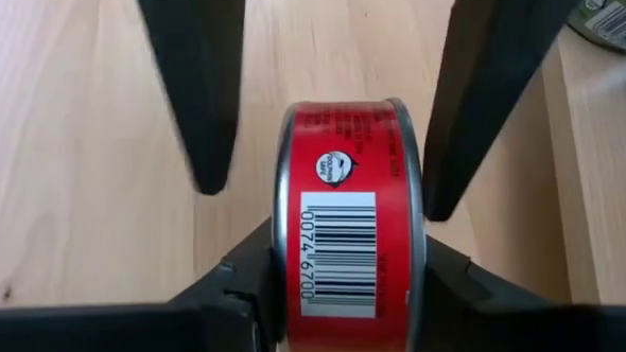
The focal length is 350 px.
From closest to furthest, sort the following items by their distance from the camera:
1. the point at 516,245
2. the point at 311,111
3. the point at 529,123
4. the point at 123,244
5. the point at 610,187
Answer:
the point at 311,111 < the point at 123,244 < the point at 610,187 < the point at 516,245 < the point at 529,123

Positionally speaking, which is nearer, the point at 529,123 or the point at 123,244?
the point at 123,244

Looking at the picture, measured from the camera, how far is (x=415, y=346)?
8.0 cm

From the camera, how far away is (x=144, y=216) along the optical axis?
0.481ft

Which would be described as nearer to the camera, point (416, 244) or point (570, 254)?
point (416, 244)

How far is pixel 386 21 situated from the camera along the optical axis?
8.87 inches

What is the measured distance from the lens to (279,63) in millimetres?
193

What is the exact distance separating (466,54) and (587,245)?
0.127m

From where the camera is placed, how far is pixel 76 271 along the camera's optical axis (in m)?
0.133

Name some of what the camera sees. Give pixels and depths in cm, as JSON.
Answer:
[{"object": "red can", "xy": [348, 236], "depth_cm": 7.4}]

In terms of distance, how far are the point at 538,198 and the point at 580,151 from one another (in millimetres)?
46

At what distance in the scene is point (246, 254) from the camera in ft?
0.250

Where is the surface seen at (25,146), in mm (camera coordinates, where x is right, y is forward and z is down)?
(-124, 144, -13)

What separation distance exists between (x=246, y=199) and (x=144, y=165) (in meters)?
0.048

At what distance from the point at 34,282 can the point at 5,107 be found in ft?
0.260

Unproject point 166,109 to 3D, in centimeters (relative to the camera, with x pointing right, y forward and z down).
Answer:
(-7.2, 16.6, -3.2)

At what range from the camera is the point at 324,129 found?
0.084m

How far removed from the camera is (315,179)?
0.255ft
